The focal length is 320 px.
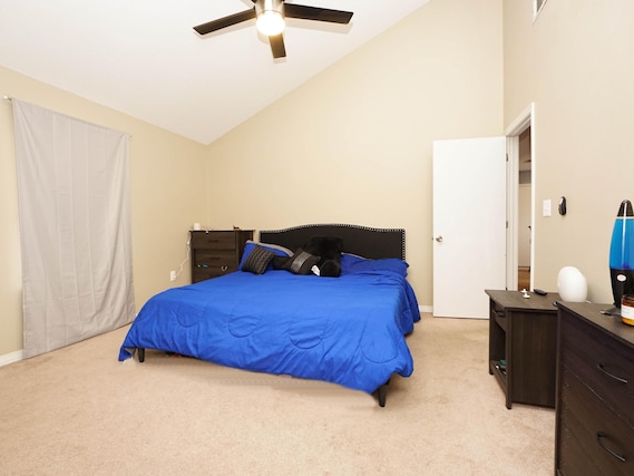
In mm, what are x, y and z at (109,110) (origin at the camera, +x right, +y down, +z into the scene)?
(-2178, -1335, 3323)

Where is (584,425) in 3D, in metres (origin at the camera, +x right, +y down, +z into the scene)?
(0.91, 0.63, 1.07)

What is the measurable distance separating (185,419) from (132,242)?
97.5 inches

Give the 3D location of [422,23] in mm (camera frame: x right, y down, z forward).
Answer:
(1246, -2517, 3713)

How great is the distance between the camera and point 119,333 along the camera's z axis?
3.21 meters

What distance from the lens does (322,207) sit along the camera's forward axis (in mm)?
4187

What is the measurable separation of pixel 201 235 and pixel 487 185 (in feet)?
11.7

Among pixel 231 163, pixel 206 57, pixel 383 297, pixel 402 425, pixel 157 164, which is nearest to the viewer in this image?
pixel 402 425

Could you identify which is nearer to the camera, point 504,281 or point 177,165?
point 504,281

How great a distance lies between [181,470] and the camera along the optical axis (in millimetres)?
1374

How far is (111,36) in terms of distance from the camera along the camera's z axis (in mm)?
2578

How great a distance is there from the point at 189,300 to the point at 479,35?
13.4ft

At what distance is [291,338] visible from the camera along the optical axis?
6.63 ft

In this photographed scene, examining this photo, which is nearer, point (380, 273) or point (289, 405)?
point (289, 405)

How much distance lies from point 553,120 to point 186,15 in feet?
9.71

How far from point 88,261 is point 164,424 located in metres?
2.11

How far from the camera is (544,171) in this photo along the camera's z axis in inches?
93.1

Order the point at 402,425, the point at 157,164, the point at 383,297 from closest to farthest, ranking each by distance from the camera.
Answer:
the point at 402,425 < the point at 383,297 < the point at 157,164

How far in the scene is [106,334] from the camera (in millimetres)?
3164

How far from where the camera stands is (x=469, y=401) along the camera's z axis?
188 centimetres

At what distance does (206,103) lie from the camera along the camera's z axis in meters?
3.83

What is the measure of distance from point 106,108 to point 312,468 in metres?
3.73
